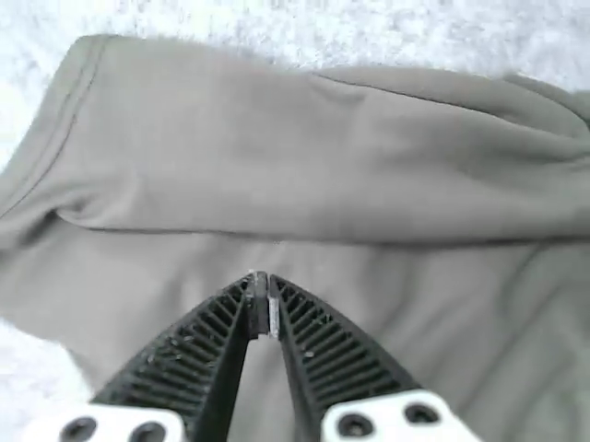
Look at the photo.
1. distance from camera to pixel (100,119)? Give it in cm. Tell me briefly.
Pixel (100,119) lies at roughly 20.1 centimeters from the camera.
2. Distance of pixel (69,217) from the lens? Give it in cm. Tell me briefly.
In camera coordinates, pixel (69,217) has a depth of 20.7 centimeters.
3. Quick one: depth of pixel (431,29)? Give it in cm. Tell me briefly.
The camera sees pixel (431,29) at a depth of 19.9 centimeters.
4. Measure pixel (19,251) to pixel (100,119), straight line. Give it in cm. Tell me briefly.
Between pixel (19,251) and pixel (100,119), the distance is 7.8 centimeters.
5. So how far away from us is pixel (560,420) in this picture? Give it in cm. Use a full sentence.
As far as I can tell, pixel (560,420) is 21.6 centimeters from the camera.
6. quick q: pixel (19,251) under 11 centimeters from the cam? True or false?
False
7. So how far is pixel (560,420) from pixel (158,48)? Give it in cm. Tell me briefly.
The estimated distance from pixel (158,48) to pixel (560,420) is 27.5 centimeters.
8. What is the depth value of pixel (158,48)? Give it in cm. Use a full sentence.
The estimated depth of pixel (158,48) from the camera is 19.8 centimeters.
